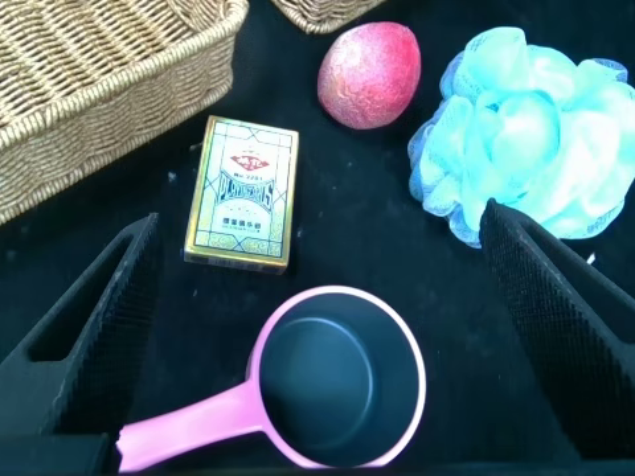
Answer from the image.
> please estimate depth for the point at 82,365
Answer in a sentence.
I'd say 6.5 centimetres.
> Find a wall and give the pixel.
There isn't a wall in this view.
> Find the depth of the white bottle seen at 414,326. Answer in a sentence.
There isn't a white bottle in this view.
